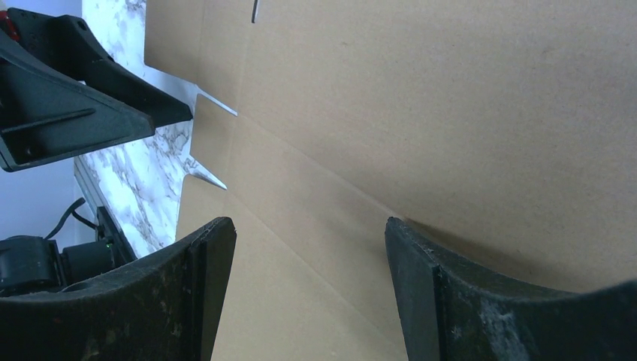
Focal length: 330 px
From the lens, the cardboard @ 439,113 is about 13 centimetres away.
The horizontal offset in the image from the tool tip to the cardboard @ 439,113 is 5 centimetres right.
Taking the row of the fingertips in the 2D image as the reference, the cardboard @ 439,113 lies above it.
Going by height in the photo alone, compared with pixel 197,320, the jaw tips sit higher.
